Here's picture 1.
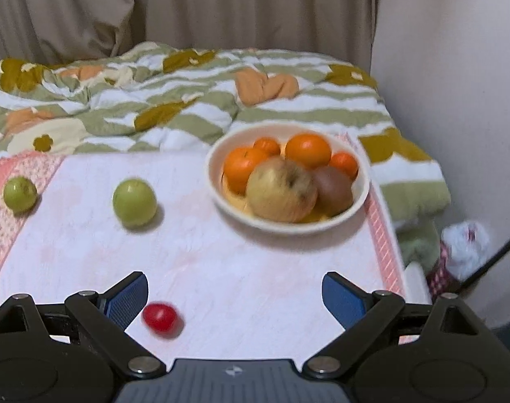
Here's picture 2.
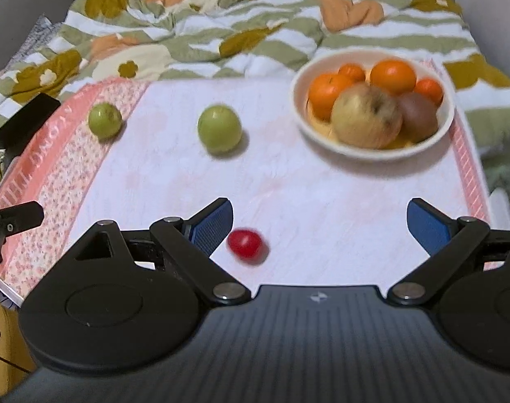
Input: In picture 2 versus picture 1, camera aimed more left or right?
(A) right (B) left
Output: B
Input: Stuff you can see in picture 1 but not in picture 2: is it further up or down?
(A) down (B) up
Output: B
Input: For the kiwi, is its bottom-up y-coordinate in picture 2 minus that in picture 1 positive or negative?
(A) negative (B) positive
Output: B
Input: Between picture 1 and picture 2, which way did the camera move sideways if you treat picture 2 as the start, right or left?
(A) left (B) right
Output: B
